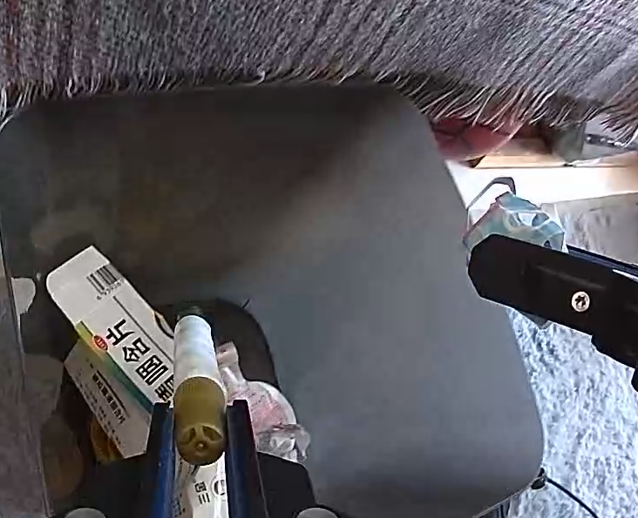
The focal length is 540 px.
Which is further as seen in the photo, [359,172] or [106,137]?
[359,172]

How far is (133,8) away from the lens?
14.3cm

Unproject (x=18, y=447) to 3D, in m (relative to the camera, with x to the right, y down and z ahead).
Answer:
(-0.199, 0.129, 0.307)

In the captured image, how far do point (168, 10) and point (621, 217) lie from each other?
0.758 metres

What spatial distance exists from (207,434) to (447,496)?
113 mm

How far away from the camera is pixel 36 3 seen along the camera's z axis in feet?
0.407

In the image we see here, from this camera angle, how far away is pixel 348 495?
168 millimetres

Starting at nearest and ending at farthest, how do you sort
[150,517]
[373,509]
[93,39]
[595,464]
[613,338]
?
1. [150,517]
2. [613,338]
3. [93,39]
4. [373,509]
5. [595,464]

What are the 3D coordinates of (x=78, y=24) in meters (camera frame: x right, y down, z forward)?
(-0.069, -0.073, 0.140)

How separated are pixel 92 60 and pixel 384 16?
10.7 cm

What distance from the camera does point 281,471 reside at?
0.090 m

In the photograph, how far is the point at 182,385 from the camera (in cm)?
11.9

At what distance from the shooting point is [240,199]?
193mm

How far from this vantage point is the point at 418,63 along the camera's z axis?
225mm

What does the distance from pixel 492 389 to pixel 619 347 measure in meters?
0.108

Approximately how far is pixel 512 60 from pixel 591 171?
1.610 feet

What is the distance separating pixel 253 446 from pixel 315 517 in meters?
0.026

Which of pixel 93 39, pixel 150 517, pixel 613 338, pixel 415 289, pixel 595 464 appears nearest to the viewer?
pixel 150 517

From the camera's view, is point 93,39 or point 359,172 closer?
point 93,39

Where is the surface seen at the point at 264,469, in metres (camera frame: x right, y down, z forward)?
(-0.009, 0.037, 0.090)

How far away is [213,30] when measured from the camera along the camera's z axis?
16.7 centimetres

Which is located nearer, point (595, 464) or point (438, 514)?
point (438, 514)

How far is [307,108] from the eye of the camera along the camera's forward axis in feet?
0.724
